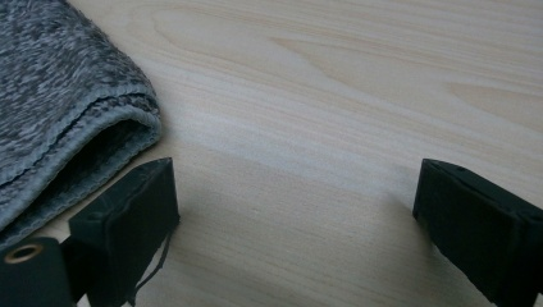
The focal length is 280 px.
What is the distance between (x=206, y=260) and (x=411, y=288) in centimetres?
7.0

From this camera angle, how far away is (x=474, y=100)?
126 millimetres

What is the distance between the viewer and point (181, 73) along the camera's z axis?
13.4cm

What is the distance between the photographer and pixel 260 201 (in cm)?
10.7

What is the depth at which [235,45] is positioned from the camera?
143 mm

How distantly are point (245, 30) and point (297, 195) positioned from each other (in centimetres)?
9.5

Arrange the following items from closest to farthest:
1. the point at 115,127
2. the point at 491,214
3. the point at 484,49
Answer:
the point at 491,214
the point at 115,127
the point at 484,49

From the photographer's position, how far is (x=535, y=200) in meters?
0.10

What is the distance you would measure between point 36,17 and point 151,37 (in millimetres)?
52

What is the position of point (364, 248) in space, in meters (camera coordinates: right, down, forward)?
(0.033, 0.034, 0.098)

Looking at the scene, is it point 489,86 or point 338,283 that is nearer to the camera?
point 338,283

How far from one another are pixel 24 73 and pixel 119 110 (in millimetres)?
57

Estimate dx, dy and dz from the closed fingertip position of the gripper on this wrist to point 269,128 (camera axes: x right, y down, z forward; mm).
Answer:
(-9, -17, 8)

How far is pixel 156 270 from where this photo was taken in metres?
0.10

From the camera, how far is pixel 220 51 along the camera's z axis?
14.1 centimetres

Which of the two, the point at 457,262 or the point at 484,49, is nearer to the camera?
the point at 457,262

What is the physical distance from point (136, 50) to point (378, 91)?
0.12 metres

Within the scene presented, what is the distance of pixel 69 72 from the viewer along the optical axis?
11.5 centimetres

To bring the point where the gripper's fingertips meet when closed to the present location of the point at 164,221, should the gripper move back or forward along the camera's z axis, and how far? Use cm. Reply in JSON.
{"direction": "back", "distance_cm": 3.1}

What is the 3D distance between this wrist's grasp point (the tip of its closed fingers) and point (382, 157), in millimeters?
37

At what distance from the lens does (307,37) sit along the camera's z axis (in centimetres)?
14.5

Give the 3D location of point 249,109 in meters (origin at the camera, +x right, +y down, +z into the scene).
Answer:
(-0.010, -0.020, 0.125)

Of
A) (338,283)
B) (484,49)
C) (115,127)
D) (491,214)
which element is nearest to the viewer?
(491,214)

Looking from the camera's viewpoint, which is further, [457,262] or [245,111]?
[245,111]

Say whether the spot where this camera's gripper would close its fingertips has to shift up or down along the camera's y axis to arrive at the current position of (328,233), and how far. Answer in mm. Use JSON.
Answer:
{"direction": "down", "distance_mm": 23}

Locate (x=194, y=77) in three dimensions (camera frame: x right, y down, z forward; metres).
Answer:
(-0.037, -0.036, 0.133)
